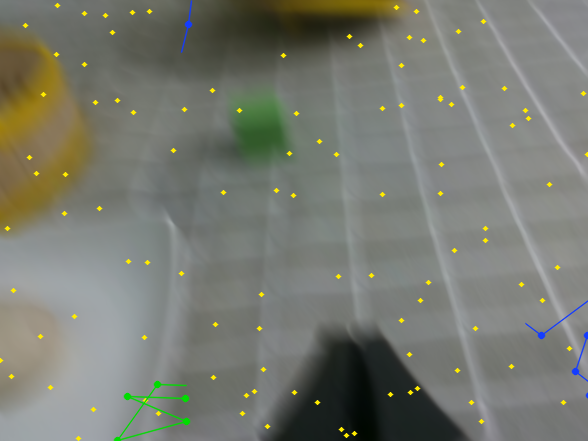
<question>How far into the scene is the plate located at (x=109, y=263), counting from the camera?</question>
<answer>~332 mm</answer>
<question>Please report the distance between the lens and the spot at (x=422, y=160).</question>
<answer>~377 mm</answer>
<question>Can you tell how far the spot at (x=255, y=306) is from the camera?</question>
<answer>~300 mm</answer>
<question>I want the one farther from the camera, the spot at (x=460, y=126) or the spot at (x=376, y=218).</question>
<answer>the spot at (x=460, y=126)</answer>
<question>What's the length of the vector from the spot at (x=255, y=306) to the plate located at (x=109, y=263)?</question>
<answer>~94 mm</answer>
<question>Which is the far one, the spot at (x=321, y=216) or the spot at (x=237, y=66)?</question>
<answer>the spot at (x=237, y=66)</answer>
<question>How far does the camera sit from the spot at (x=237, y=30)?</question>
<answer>~593 mm</answer>
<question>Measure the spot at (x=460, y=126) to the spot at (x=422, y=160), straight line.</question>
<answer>~49 mm</answer>
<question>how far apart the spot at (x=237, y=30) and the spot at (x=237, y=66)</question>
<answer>~84 mm</answer>
